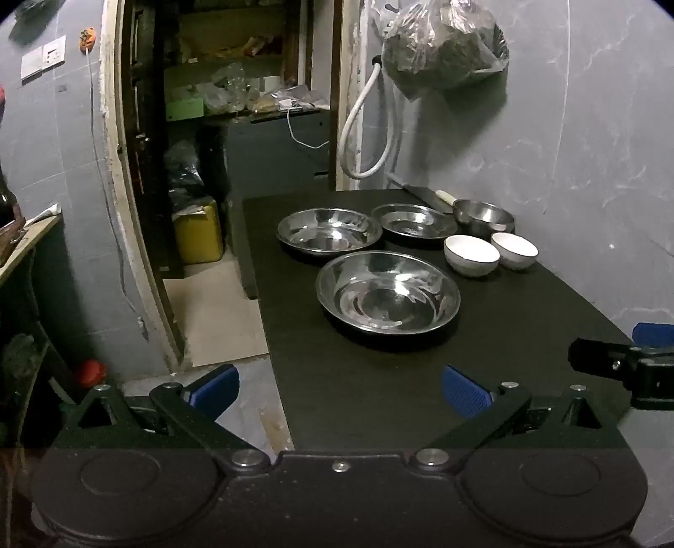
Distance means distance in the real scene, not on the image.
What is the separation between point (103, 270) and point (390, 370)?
3.243 feet

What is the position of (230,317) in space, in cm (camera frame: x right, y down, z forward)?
(-53.4, 13.9, 145.3)

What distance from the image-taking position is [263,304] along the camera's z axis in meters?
0.366

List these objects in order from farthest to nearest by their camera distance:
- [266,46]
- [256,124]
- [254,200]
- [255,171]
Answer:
[266,46], [255,171], [256,124], [254,200]

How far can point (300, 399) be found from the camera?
10.18 inches

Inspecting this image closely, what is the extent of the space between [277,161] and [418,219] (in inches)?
33.97

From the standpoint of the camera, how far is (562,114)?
36.7 cm

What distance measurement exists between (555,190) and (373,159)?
632mm

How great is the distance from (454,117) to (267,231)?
19.91 inches

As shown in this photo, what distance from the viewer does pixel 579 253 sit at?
41.0 cm

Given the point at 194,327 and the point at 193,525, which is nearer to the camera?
the point at 193,525

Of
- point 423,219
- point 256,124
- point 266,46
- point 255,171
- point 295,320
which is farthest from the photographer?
point 266,46

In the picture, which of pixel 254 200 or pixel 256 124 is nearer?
pixel 254 200

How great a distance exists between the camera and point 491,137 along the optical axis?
21.29 inches

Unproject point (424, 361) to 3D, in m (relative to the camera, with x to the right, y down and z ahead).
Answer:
(0.083, 0.072, 0.301)

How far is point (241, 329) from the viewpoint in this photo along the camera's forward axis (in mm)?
1393

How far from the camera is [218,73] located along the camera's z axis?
5.160 ft

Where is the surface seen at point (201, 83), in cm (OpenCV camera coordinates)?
(-90.3, -132.5, 156.3)

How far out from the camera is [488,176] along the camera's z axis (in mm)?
580

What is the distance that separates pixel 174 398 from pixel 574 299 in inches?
20.81

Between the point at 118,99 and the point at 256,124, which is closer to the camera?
the point at 118,99

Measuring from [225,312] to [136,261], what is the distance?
65.7cm

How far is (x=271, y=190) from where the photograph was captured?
1.293 metres
